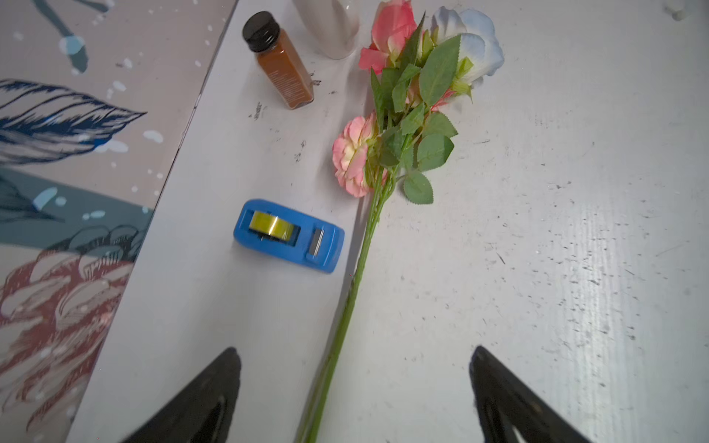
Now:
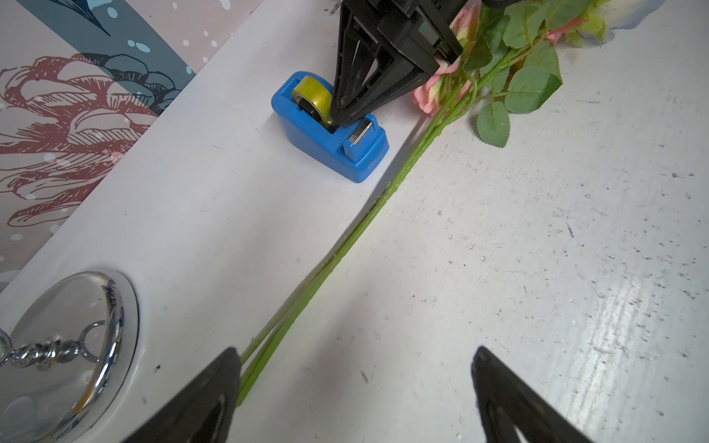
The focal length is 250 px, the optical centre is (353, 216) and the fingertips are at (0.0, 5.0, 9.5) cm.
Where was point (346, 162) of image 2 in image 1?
[315, 266]
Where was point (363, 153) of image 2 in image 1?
[325, 254]
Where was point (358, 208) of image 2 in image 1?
[337, 295]
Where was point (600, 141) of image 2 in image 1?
[500, 175]
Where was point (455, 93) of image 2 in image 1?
[378, 180]
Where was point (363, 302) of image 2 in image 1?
[369, 379]
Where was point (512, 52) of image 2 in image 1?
[410, 136]
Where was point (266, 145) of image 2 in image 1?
[240, 263]
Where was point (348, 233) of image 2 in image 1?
[338, 322]
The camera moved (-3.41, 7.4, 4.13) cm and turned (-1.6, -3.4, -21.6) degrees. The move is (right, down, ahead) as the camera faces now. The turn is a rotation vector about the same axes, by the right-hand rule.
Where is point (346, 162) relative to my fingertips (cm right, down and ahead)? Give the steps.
Same point in image 1: (315, 266)
Lens distortion: small, but non-square pixels can throw off triangulation
Estimated depth ≈ 23.1 cm
Right of the camera ≈ -0.6 cm
Down from the camera ≈ -4.7 cm
From the fingertips = (right, down, depth) − fingertips = (-0.6, -4.7, 23.1) − (0.0, 5.0, 9.5) = (-0.6, -9.7, 13.6) cm
Would the fingertips close on that exact spot? no
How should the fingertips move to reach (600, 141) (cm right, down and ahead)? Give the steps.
Same point in image 1: (500, 175)
Lens distortion: small
Without the rotation = (500, 175) rotated by (1.6, 3.4, 21.6) degrees = (527, 229)
Disparity in y = 229 − 141 = 88 px
Pixels from centre = 229 − 216 = 13 px
Depth = (focal length × move down − pixels from centre × move ahead) ÷ disparity = (250 × 7.4 − 13 × 4.13) ÷ 88 = (1850 − 53.69) ÷ 88 = 1796.31 ÷ 88 = 20.4 cm
Right of the camera ≈ 20.3 cm
Down from the camera ≈ -5.8 cm
From the fingertips = (right, down, depth) − fingertips = (20.3, -5.8, 20.4) − (0.0, 5.0, 9.5) = (20.3, -10.8, 10.9) cm
Would the fingertips close on that exact spot? no
